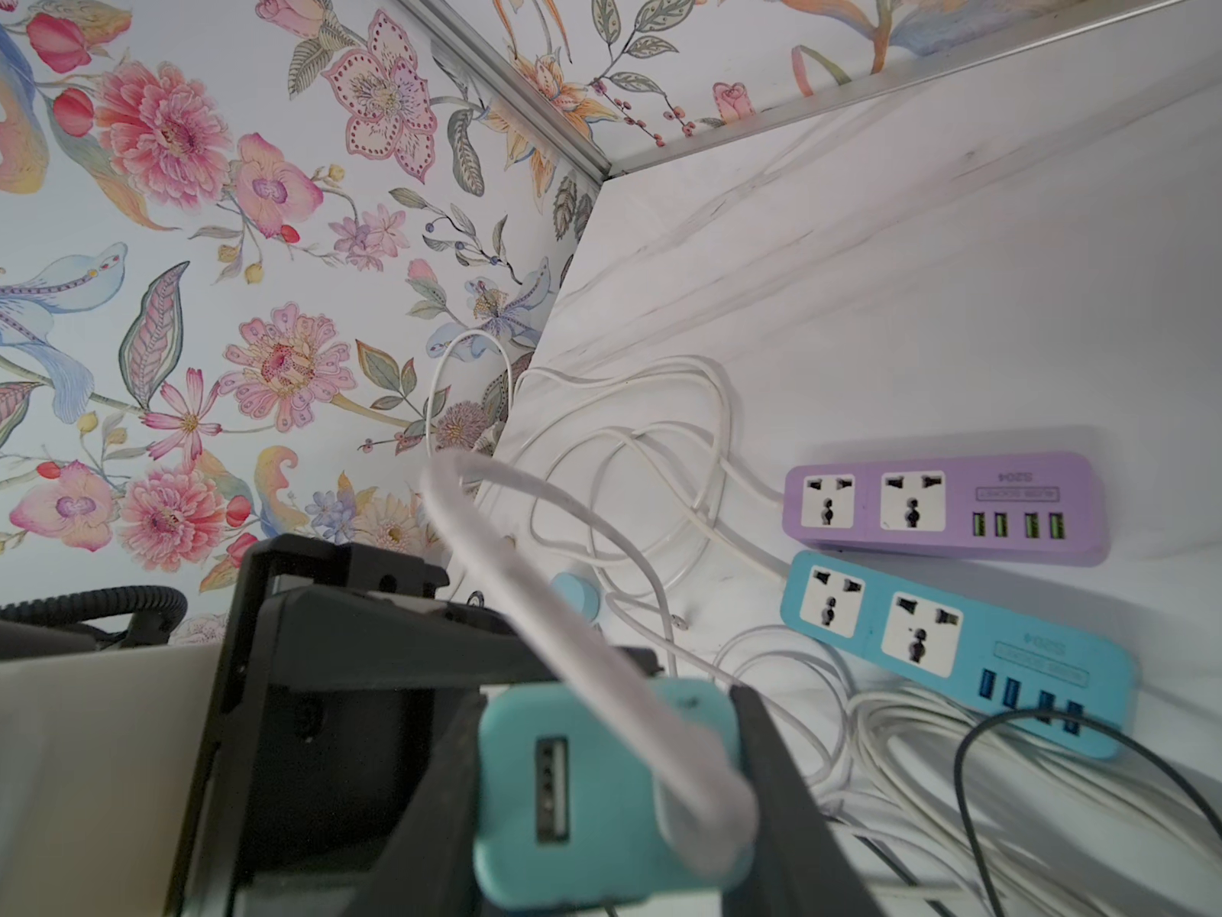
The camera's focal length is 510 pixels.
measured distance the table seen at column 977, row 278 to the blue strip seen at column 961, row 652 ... 9.0 in
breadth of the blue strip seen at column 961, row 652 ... 1.9 in
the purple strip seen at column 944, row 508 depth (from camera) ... 11.4 in
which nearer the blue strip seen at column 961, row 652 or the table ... The blue strip
